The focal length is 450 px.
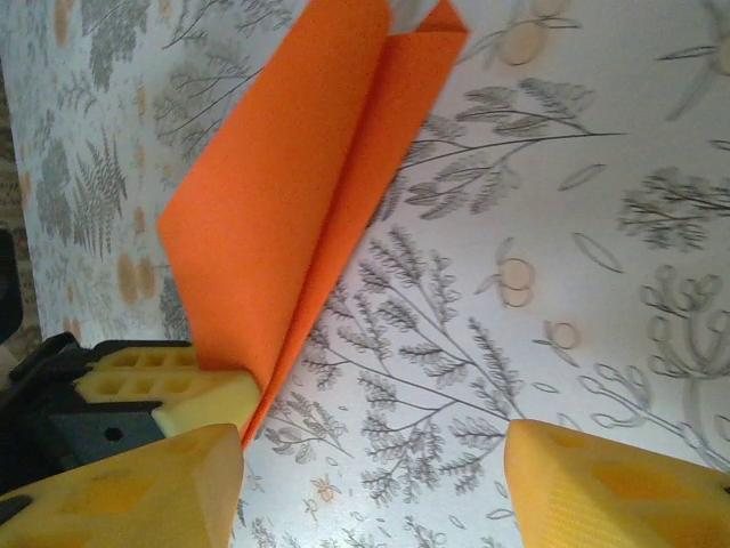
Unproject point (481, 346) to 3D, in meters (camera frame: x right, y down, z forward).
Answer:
(0.034, 0.022, 0.132)

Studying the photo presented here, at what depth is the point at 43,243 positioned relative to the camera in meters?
0.516

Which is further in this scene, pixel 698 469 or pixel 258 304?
pixel 258 304

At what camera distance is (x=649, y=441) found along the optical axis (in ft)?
0.342

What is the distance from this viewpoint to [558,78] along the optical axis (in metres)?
0.109

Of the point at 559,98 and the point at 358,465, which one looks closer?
the point at 559,98

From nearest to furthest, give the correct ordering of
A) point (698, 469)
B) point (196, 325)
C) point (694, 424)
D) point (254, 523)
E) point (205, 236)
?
point (698, 469) < point (694, 424) < point (205, 236) < point (196, 325) < point (254, 523)

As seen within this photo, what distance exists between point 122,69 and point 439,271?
280 mm

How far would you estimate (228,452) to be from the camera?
86 mm

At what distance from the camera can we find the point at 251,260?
0.487 ft

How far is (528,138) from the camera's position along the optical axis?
4.56 inches

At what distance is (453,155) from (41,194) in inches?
21.26

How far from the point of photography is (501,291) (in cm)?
12.6

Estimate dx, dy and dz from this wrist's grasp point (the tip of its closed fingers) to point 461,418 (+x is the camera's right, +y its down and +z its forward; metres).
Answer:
(0.028, 0.010, 0.047)

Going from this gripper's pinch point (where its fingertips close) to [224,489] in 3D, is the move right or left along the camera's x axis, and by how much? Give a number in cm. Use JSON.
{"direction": "left", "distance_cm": 2.8}

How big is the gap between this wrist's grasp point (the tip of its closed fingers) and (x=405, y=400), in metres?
0.064

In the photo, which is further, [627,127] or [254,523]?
[254,523]

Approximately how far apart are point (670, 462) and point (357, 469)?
0.129 m

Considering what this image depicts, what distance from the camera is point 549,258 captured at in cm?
11.6

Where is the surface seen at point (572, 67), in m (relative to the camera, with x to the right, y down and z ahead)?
(0.049, -0.050, 0.107)

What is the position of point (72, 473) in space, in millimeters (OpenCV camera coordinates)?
(-47, 32, 70)

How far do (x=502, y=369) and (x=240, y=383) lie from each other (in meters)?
0.101

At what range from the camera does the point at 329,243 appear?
0.536 ft

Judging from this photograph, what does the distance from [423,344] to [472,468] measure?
0.136ft

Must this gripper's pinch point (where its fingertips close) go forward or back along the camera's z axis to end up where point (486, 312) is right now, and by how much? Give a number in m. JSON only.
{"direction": "forward", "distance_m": 0.037}

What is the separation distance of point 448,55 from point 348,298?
89 millimetres

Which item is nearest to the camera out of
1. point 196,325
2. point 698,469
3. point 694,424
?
point 698,469
